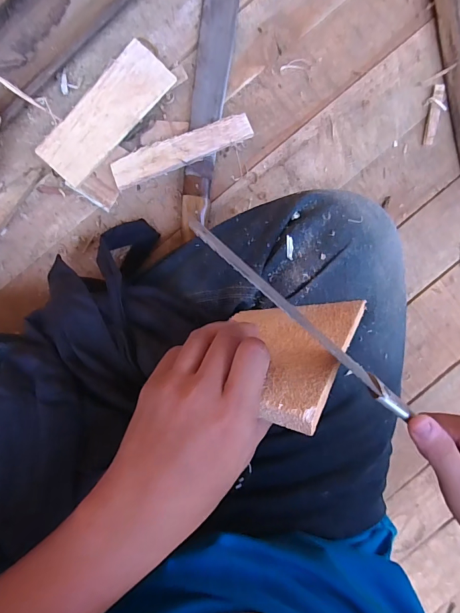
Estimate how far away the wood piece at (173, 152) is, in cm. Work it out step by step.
Endpoints: (113, 176), (249, 122)
Real size ≈ 18.0 cm
Apparent size = sqrt((249 - 113)^2 + (176 - 122)^2) = 146 px
Focal length ≈ 370 px
Distance = focal length * real size / apparent size = 370 * 18.0 / 146 = 45.6 cm
